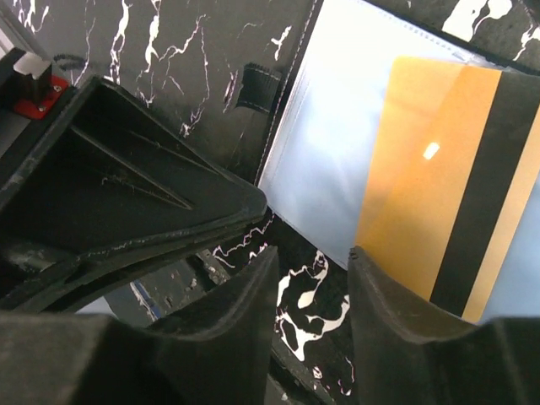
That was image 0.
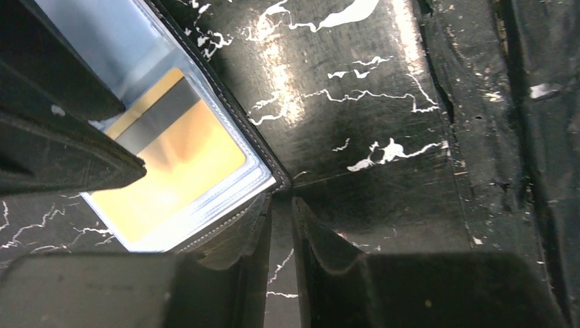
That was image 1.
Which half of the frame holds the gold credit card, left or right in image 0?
right
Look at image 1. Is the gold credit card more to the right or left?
left
